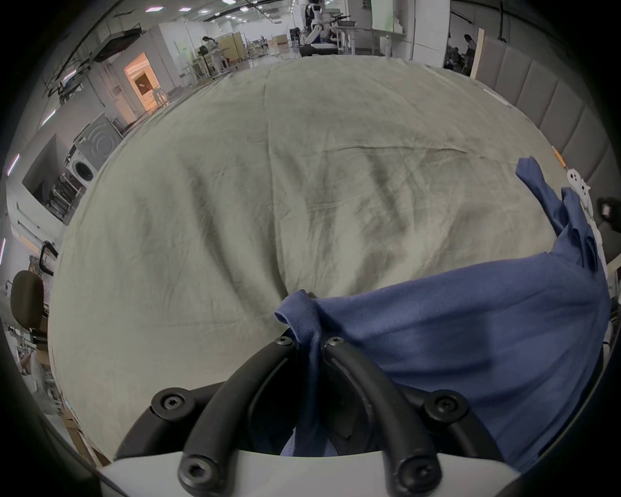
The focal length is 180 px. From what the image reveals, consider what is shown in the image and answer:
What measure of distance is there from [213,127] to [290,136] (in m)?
0.138

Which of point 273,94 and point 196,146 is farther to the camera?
point 273,94

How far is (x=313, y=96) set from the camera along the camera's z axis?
0.689 ft

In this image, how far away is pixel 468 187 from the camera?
12.1 cm

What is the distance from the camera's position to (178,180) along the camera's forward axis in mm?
158

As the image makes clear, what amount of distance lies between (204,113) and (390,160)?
346mm

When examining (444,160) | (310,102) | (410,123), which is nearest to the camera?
(444,160)

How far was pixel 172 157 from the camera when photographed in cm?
18.6

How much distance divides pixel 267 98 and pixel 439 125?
25.7 centimetres

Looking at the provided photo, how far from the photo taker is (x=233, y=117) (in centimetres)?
20.8

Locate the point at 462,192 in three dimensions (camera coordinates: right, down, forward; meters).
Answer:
(0.131, -0.049, 0.120)

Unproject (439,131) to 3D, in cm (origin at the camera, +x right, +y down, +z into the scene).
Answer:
(15.7, -14.5, 15.8)

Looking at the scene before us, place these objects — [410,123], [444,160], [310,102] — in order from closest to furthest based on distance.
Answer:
1. [444,160]
2. [410,123]
3. [310,102]

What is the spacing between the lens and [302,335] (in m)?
0.089

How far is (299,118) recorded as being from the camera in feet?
0.587

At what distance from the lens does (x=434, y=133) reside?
15.6 centimetres

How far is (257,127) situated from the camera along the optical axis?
0.590ft

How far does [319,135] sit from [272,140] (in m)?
0.048

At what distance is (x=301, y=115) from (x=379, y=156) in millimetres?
113

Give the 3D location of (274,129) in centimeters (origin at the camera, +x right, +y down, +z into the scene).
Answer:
(-4.0, -13.1, 17.2)

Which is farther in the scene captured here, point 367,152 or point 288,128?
point 288,128

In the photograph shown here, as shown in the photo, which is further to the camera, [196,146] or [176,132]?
[176,132]

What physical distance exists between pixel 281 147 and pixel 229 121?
0.426 feet
